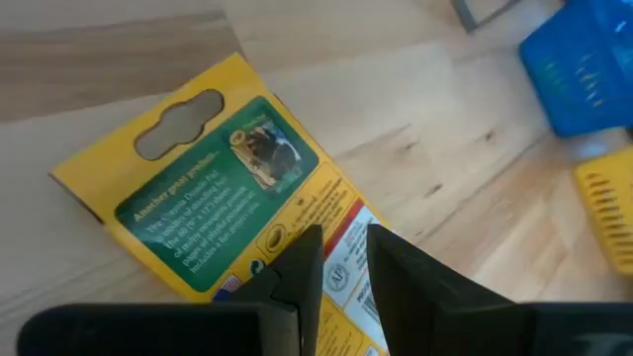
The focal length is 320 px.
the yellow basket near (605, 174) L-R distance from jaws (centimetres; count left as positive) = -21
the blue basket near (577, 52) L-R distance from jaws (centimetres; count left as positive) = -19
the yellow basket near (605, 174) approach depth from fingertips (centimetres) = 14
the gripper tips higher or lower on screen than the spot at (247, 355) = higher
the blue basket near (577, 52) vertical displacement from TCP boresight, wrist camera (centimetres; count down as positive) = -6
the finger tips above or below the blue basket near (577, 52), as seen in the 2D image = below
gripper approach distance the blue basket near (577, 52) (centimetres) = 17
